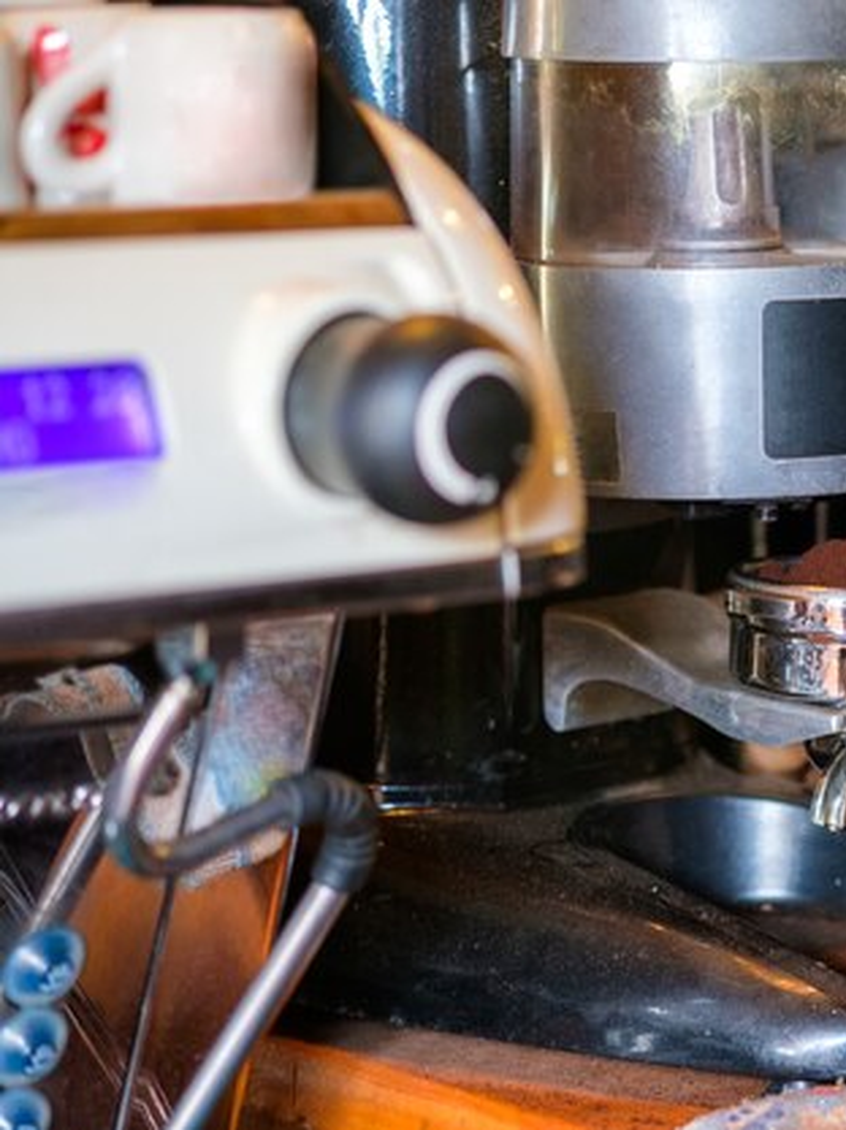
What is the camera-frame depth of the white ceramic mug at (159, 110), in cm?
79.3
